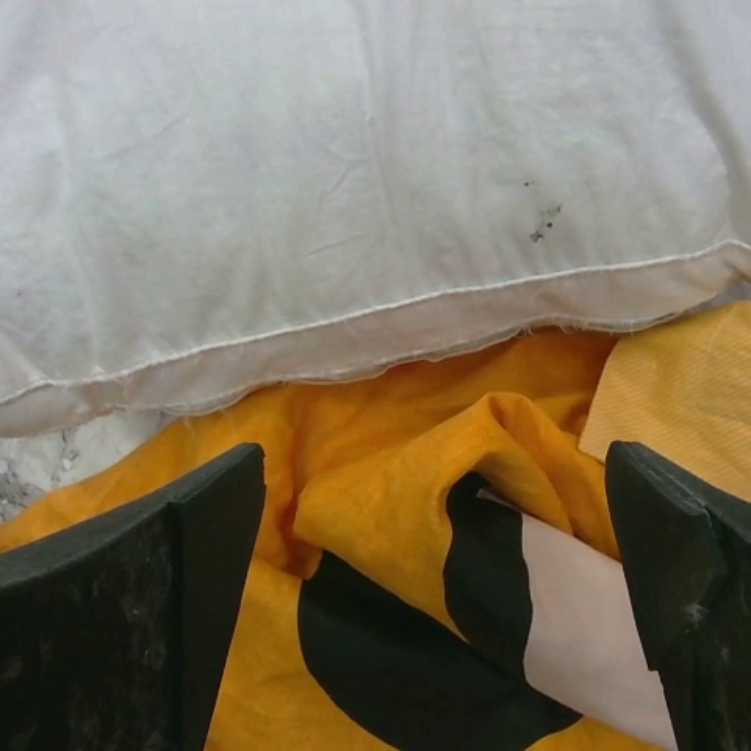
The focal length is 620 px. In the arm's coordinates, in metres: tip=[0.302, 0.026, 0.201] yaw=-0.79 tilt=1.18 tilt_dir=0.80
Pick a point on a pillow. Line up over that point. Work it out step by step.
Pillow: pixel (226, 196)
Where the gripper would land: (449, 488)
Gap right in the picture ≈ -0.075 m
Gap up in the picture ≈ 0.097 m
Picture right, in the arm's axes = (cos(yaw), sin(yaw)) = (cos(-0.79), sin(-0.79)) = (0.704, -0.710)
Picture up, in the arm's axes = (-sin(yaw), cos(yaw)) = (0.710, 0.704)
Move = gap right × picture right + gap up × picture up = -0.075 × (0.704, -0.710) + 0.097 × (0.710, 0.704) = (0.016, 0.122) m
Goal = tip + move = (0.302, 0.026) + (0.016, 0.122) = (0.318, 0.148) m
Distance to move = √(0.016² + 0.122²) = 0.123 m
Lined up before the move (within 0.02 m)? 0.123 ≥ 0.02, so no
